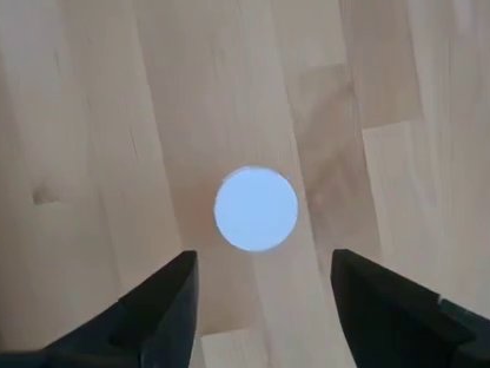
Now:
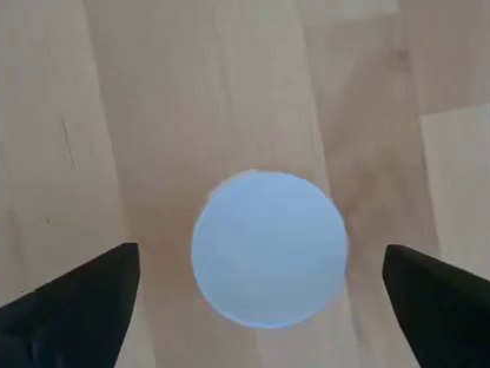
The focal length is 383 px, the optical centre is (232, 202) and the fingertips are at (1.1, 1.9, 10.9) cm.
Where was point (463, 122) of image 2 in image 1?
[391, 133]
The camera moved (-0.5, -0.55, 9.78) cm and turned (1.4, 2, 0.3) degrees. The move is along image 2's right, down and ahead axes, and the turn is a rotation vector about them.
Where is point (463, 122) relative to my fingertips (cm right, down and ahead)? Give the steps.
In image 1: (391, 133)
Lens distortion: small
Without the rotation = (391, 133) rotated by (-1.4, -2, -0.3) degrees = (375, 143)
Shift in x = 375 - 463 = -88 px
Pixels from centre = 375 - 232 = 143 px
Depth = (focal length * move right - pixels from centre * move ahead) / shift = (383 * (-0.5) - 143 * 9.78) / (-88) = (-191.5 - 1398.54) / (-88) = -1590.04 / (-88) = 18.1 cm
Right of the camera ≈ 11.1 cm
Down from the camera ≈ -3.8 cm
From the fingertips = (right, down, depth) - fingertips = (11.1, -3.8, 18.1) - (1.1, 1.9, 10.9) = (10.0, -5.7, 7.2) cm
Between the fingers? no
